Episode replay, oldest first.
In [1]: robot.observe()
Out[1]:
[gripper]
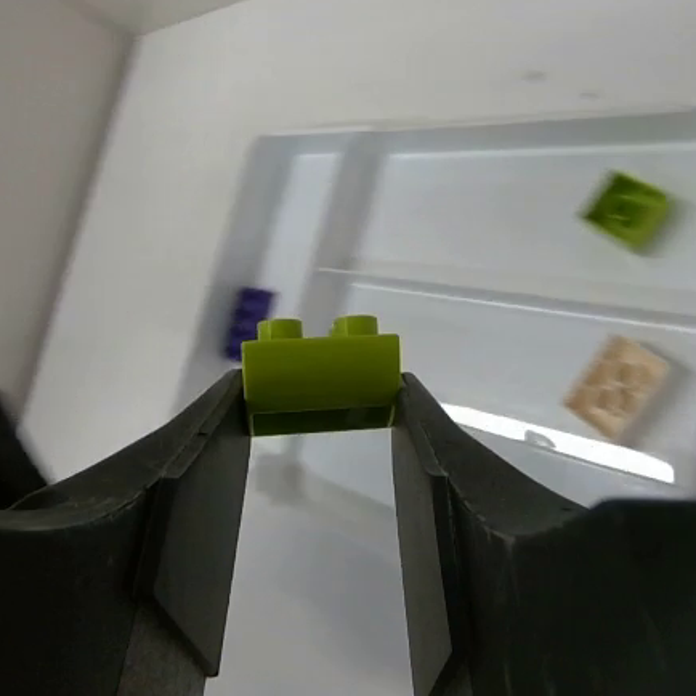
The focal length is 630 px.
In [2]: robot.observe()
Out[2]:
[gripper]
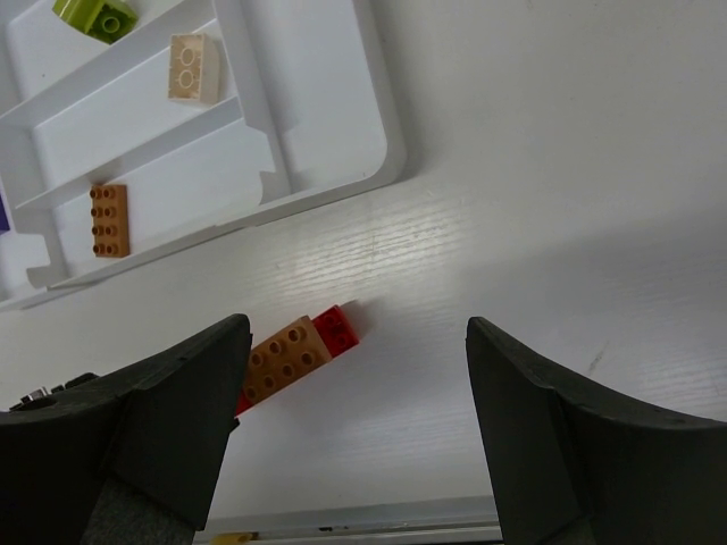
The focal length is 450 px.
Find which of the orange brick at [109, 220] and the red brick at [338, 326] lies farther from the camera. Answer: the orange brick
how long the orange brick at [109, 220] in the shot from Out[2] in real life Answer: about 6.3 cm
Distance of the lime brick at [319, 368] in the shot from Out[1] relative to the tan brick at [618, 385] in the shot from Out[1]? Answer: about 23.0 cm
